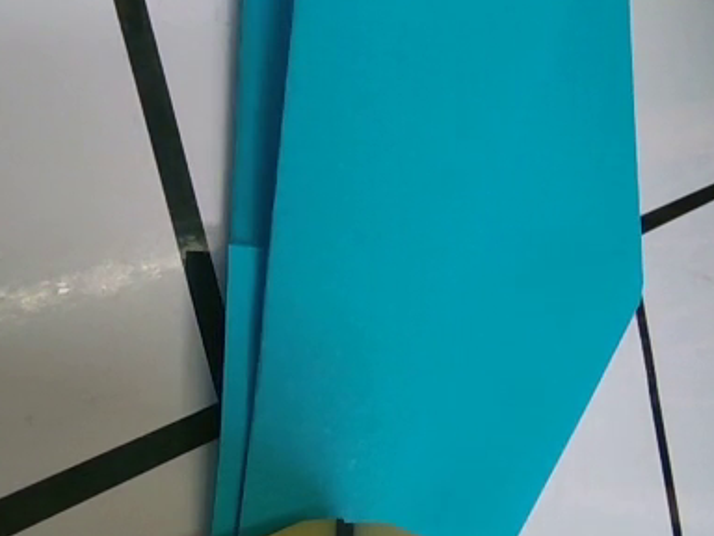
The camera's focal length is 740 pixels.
> Camera-to-surface at (x=568, y=233) range in inches? Answer in JSON.
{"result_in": 5.3}
> Estimate the distance between the camera and the surface at (x=121, y=321). (in inches) Answer in JSON.
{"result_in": 3.2}
> what's the real distance the surface at (x=367, y=175) to the surface at (x=131, y=255)
(in inches) Answer in JSON.
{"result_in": 1.4}
> What's the front-to-back distance from the surface at (x=0, y=250) to the surface at (x=250, y=43), relative to the camera in inches? Answer in JSON.
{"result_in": 0.8}
> What is the range offset of the surface at (x=698, y=311) behind the surface at (x=367, y=175) in inches? Answer in JSON.
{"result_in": 2.9}
> What depth does the camera see the surface at (x=131, y=255) at in inches? Answer in JSON.
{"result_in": 3.2}
> Next, the distance between the surface at (x=0, y=250) and the surface at (x=121, y=321). (in inches) Answer in JSON.
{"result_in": 0.6}
